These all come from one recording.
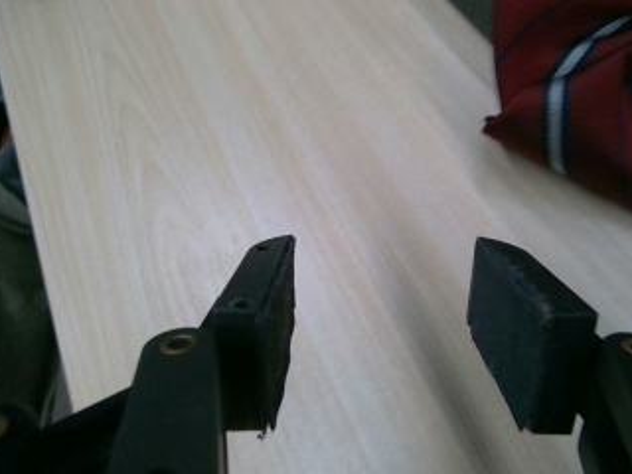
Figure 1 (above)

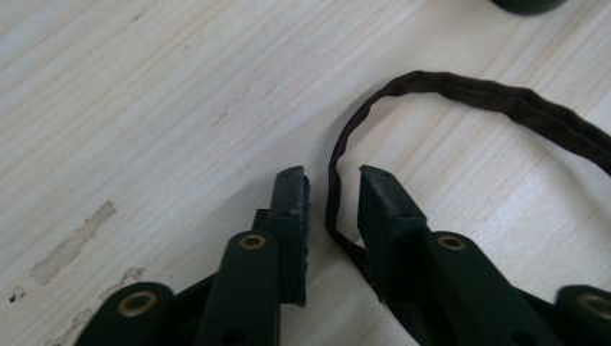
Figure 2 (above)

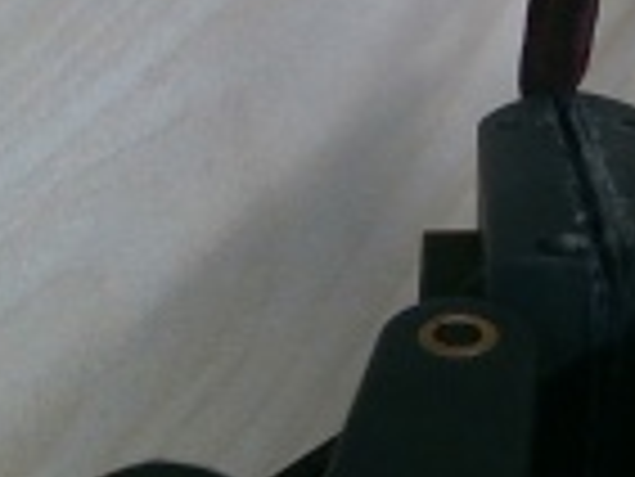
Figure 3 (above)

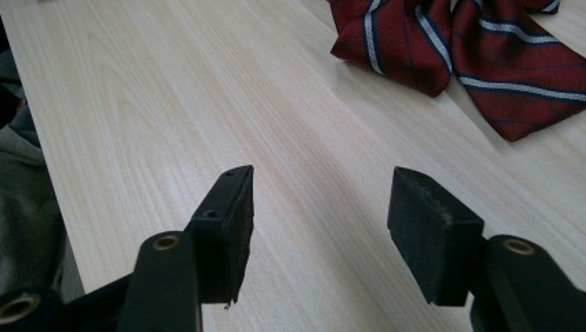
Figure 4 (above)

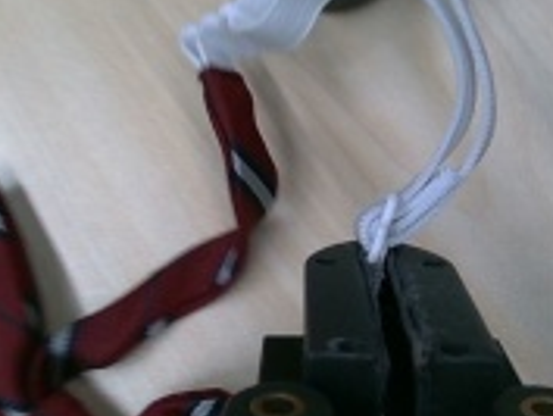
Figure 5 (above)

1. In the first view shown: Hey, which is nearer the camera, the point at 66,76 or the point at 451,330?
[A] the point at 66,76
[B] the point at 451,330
B
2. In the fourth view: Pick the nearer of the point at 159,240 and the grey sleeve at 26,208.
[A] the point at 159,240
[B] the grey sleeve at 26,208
A
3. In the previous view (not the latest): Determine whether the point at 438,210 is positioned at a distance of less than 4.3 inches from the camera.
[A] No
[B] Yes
B
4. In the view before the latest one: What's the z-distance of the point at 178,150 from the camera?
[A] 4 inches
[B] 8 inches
B
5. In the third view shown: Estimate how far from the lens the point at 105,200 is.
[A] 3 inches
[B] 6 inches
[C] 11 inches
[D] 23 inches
B
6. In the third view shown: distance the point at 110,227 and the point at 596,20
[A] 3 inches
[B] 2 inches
A
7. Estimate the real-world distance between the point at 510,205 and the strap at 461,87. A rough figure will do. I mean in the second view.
2 inches
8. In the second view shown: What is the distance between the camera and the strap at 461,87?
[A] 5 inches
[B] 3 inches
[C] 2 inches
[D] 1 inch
A
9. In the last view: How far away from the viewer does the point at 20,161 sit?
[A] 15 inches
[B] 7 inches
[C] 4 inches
B
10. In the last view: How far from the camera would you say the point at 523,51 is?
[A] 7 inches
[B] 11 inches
A
